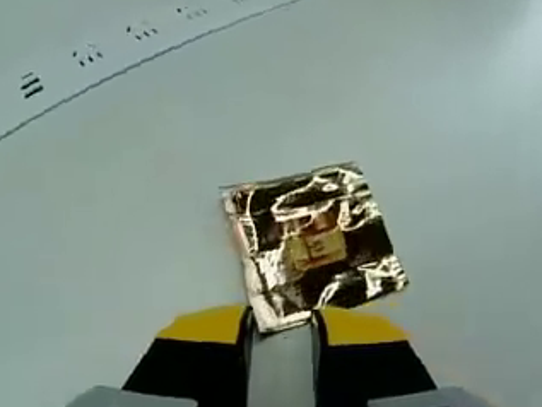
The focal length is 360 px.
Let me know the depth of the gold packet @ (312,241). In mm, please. Maybe 149 mm.
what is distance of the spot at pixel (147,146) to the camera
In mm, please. The depth is 168 mm.
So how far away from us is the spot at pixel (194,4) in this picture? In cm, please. Estimated at 24.2 cm.
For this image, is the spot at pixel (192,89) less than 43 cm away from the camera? Yep
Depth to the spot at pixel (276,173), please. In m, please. 0.167 m or so.
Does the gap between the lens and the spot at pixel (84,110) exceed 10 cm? Yep
